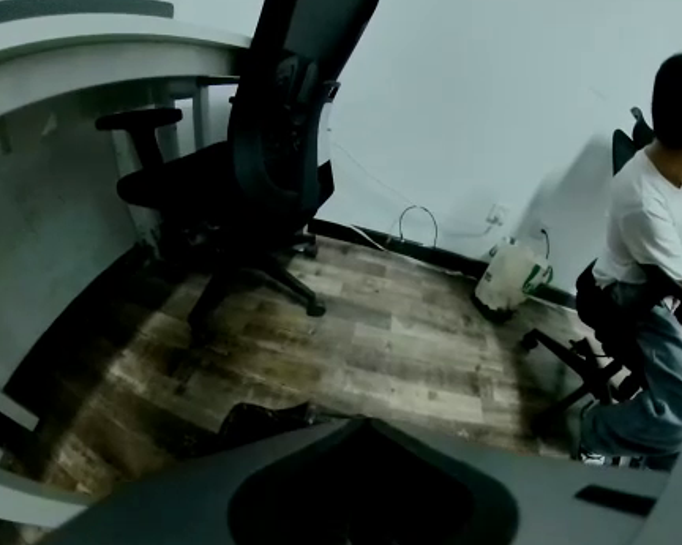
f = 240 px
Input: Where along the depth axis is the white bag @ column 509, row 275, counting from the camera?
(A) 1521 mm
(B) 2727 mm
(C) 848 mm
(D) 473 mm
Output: (C) 848 mm
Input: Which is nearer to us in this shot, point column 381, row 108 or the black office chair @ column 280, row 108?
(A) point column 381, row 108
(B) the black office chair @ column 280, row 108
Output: (B) the black office chair @ column 280, row 108
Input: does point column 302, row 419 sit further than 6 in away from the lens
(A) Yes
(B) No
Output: (A) Yes
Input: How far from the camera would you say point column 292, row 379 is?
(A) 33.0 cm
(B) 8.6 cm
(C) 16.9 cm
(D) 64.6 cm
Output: (D) 64.6 cm
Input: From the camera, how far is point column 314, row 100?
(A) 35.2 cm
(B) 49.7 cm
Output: (B) 49.7 cm
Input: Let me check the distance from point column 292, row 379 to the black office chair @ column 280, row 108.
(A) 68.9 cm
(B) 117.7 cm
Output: (A) 68.9 cm
